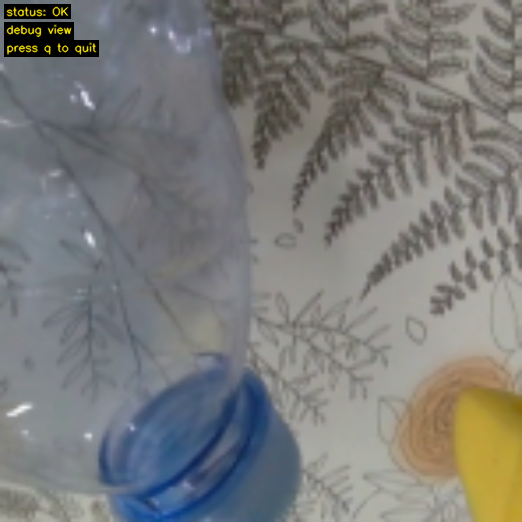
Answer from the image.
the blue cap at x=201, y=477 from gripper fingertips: 10 mm
